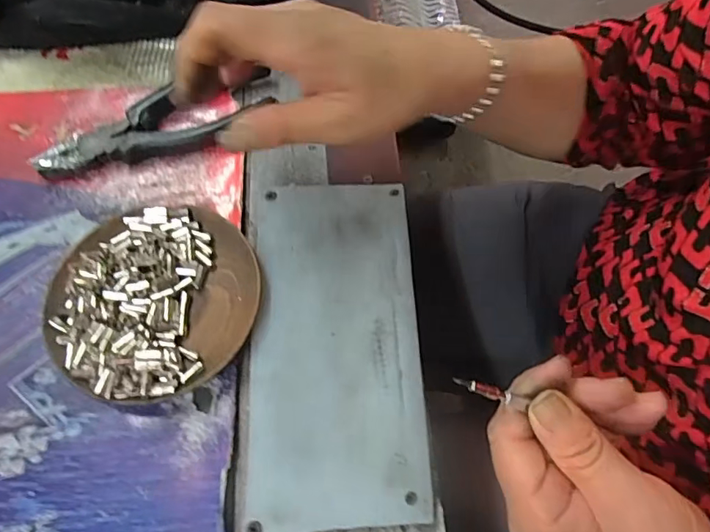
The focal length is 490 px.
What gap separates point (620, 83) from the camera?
0.32m

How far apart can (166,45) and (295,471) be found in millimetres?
329

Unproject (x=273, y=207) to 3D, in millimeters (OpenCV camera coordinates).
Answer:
(-52, -38, 315)

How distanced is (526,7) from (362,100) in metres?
1.39

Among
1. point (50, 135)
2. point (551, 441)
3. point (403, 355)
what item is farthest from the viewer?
point (50, 135)

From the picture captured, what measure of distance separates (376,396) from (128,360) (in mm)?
132

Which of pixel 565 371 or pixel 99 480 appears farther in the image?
pixel 99 480

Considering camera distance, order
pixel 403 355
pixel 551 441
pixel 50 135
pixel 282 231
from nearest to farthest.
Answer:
pixel 551 441
pixel 403 355
pixel 282 231
pixel 50 135

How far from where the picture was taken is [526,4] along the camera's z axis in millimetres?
1364

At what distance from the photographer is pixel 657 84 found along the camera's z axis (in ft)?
1.01

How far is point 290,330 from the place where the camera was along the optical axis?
279 mm

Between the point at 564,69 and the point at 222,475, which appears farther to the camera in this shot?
the point at 564,69

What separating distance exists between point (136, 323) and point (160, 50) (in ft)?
0.74

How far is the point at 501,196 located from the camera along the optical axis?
1.429 ft

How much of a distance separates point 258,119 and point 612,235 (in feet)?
0.92

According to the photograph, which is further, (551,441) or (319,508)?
(319,508)

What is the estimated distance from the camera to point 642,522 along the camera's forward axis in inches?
7.17

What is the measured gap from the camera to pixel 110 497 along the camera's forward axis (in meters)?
0.25

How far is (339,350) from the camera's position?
27.6cm

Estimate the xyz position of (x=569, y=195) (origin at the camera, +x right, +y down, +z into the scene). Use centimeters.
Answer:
(18.9, -6.2, 43.1)

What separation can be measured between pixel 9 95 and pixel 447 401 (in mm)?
435

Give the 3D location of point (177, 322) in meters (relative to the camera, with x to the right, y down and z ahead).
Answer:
(-0.100, 0.032, 0.278)

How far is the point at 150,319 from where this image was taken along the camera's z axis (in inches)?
10.61
